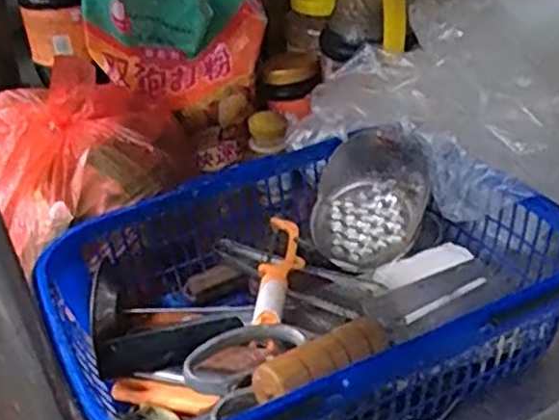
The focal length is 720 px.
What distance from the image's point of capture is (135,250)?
59.4 centimetres

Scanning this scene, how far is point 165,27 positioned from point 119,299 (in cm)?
32.9

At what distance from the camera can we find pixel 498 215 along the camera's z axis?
576mm

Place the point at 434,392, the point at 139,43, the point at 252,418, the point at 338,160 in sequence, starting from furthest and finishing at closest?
the point at 139,43, the point at 338,160, the point at 434,392, the point at 252,418

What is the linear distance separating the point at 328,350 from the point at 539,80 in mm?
271

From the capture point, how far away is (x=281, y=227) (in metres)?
0.599

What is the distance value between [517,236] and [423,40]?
0.171 metres

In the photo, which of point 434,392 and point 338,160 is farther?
point 338,160

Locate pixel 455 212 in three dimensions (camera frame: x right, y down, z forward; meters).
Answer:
(0.143, 0.002, 0.590)

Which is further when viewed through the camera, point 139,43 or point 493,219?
point 139,43

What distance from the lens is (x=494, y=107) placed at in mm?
504

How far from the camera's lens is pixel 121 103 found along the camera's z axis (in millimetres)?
698

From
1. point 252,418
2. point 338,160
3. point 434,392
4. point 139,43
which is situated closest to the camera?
point 252,418

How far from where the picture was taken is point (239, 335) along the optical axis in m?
0.497

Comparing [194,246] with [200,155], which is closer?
[194,246]

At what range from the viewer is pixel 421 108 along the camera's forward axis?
0.636m

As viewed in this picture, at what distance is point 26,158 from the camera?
61.9cm

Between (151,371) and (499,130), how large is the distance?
309mm

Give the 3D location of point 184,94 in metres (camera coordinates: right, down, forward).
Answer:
(-0.098, -0.118, 0.744)

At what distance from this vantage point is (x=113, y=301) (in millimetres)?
547

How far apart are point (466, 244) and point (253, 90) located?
278 mm

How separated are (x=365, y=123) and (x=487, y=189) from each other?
0.407ft

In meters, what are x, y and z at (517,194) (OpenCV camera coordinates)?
(0.180, -0.012, 0.551)
